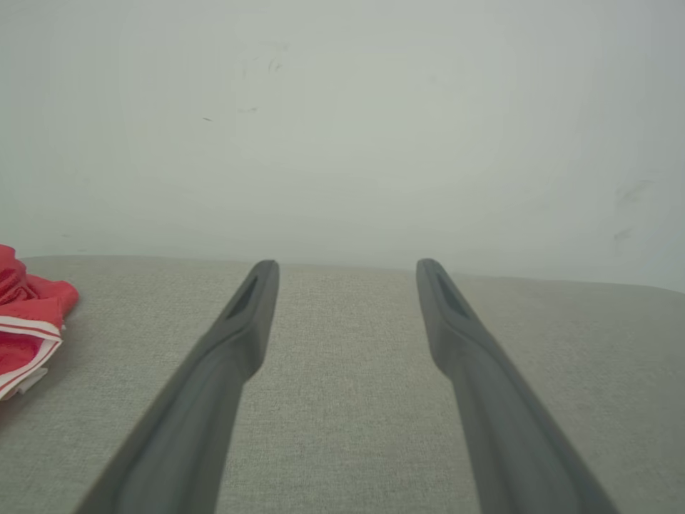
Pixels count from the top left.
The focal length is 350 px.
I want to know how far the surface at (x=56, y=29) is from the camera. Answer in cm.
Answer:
50.5 cm
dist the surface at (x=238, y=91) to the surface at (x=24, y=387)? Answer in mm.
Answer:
472 mm
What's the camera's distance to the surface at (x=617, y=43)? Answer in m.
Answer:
0.547 m
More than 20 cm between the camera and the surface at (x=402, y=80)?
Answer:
yes
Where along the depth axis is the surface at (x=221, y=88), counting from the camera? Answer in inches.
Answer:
21.8 in
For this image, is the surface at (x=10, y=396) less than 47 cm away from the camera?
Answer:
yes
